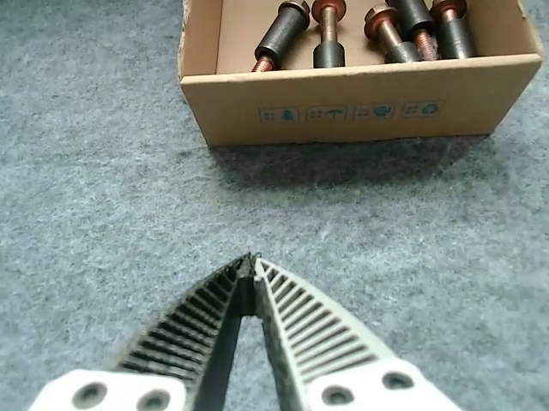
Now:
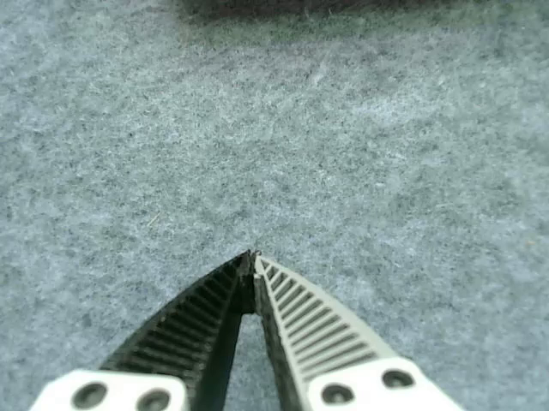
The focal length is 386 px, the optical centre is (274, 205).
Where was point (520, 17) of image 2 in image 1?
[478, 192]
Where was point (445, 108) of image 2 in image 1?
[426, 260]
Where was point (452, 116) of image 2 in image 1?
[432, 267]
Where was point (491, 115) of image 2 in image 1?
[464, 267]
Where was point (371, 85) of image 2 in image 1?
[367, 240]
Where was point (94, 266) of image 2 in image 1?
hidden
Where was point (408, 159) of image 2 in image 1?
[399, 301]
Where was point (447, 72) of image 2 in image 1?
[425, 232]
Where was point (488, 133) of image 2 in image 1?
[463, 281]
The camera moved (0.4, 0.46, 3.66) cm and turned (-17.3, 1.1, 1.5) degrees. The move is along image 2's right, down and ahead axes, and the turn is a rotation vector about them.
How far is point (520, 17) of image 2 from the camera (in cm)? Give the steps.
Same point in image 1: (478, 192)
Lens distortion: small
Without the rotation = (478, 192) rotated by (17.3, -1.1, -1.5) degrees = (479, 65)
Disparity in y = 65 − 17 = 48 px
Pixels from centre = 65 − 205 = -140 px
Depth = (focal length × move down − pixels from centre × move ahead) / disparity = (386 × 0.46 − (-140) × 3.66) / 48 = (177.56 − (-512.4)) / 48 = 689.96 / 48 = 14.4 cm
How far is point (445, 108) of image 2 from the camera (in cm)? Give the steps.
Same point in image 1: (426, 260)
Lens distortion: small
Without the rotation = (426, 260) rotated by (17.3, -1.1, -1.5) degrees = (418, 139)
Disparity in y = 139 − 108 = 31 px
Pixels from centre = 139 − 205 = -66 px
Depth = (focal length × move down − pixels from centre × move ahead) / disparity = (386 × 0.46 − (-66) × 3.66) / 31 = (177.56 − (-241.56)) / 31 = 419.12 / 31 = 13.5 cm
